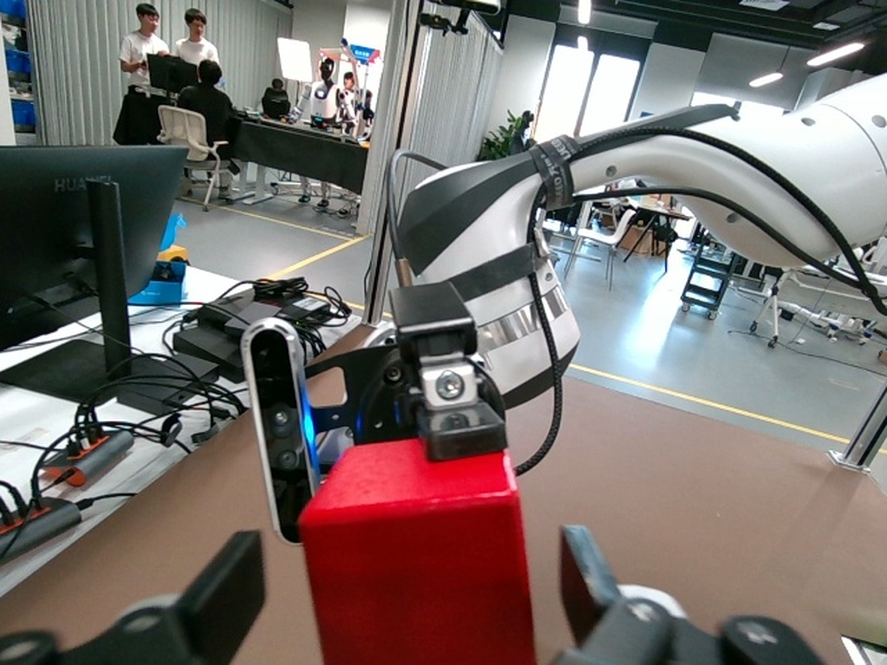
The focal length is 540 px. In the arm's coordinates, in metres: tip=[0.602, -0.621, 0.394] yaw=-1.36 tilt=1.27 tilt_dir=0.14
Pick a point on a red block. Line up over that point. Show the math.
Red block: at (413, 539)
Where the gripper would land: (414, 541)
Gap right in the picture ~ -0.002 m
Gap up in the picture ~ -0.019 m
Picture right, in the arm's axes = (cos(yaw), sin(yaw)) = (cos(-1.36), sin(-1.36)) = (0.209, -0.978)
Picture up, in the arm's axes = (-sin(yaw), cos(yaw)) = (0.978, 0.209)
Move = gap right * picture right + gap up * picture up = -0.002 * (0.209, -0.978) + (-0.019) * (0.978, 0.209) = (-0.019, -0.002) m
Goal = tip + move = (0.602, -0.621) + (-0.019, -0.002) = (0.583, -0.623) m
Distance to move = sqrt((-0.019)**2 + (-0.002)**2) = 0.019 m
Lined up before moving (within 0.02 m)? 0.019 < 0.02, so yes
